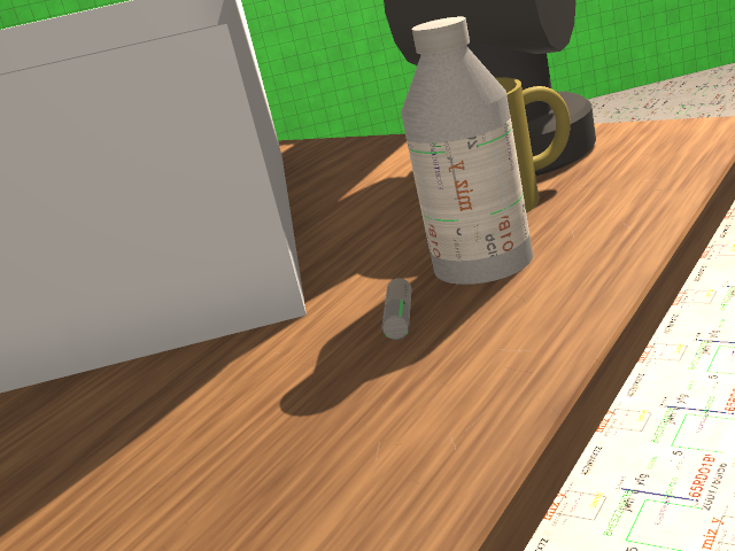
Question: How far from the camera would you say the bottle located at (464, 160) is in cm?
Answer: 51.1

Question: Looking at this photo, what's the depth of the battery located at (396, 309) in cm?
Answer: 49.7

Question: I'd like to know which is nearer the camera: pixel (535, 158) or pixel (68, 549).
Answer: pixel (68, 549)

